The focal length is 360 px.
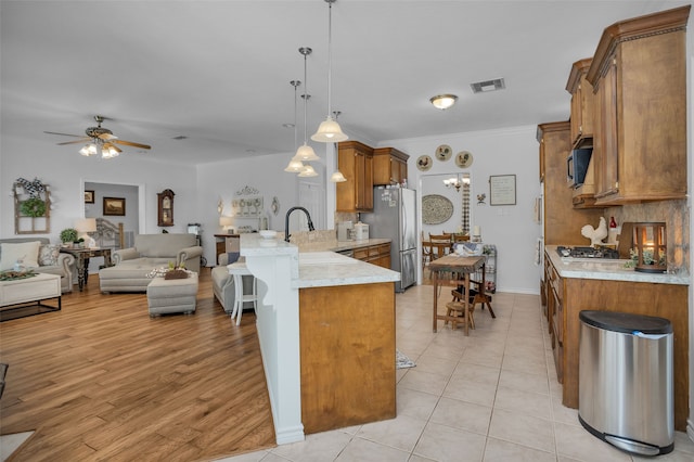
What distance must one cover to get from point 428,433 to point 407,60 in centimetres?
291

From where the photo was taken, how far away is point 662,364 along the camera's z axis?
1778mm

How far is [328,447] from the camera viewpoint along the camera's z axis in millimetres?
1878

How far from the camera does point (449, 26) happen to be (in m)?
2.67

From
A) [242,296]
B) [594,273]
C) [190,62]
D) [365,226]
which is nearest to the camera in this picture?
[594,273]

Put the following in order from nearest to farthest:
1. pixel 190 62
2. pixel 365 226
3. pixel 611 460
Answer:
pixel 611 460 < pixel 190 62 < pixel 365 226

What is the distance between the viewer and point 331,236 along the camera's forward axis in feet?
17.9

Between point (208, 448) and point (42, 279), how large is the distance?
4.32 meters

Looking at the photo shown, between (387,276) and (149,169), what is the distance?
319 inches

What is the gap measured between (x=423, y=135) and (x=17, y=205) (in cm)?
702

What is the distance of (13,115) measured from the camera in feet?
15.7

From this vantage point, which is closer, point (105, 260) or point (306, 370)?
point (306, 370)

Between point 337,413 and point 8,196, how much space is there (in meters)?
7.16

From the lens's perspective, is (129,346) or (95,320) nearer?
(129,346)

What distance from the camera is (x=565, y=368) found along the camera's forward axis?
7.46ft

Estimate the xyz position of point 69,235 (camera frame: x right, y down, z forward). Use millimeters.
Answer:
(-5045, 89, 6559)

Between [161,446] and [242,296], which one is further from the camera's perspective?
[242,296]

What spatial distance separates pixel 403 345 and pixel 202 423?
73.7 inches

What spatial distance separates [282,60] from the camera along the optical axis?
320 cm

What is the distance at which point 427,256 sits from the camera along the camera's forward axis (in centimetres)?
934

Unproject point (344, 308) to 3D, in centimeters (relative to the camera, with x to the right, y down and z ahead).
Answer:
(-2, 44, 203)

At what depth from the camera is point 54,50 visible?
2.97 m

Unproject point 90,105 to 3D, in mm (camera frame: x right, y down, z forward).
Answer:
(-3112, -1520, 4371)
